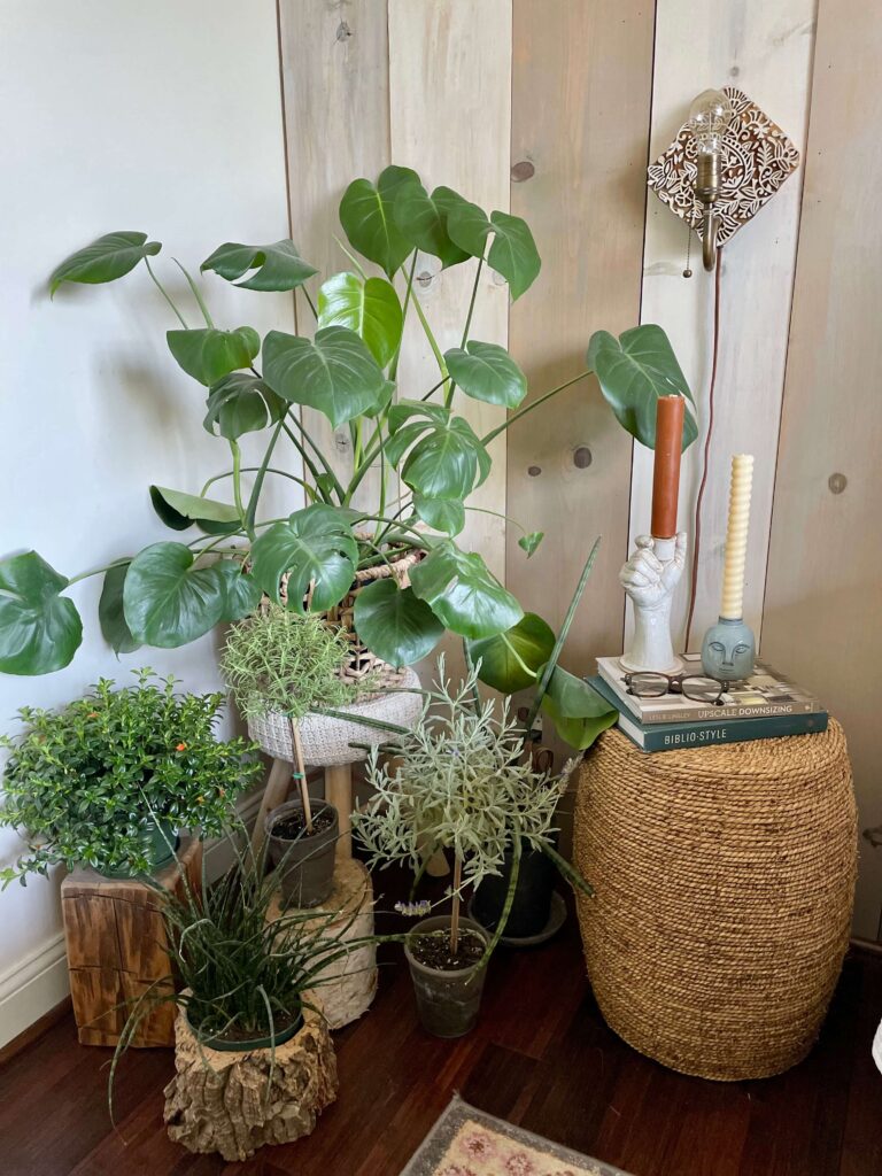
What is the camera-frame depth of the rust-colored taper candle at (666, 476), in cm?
131.0
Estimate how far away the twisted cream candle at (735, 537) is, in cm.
133.8
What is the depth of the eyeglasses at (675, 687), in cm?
136.0
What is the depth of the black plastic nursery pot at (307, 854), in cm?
139.6
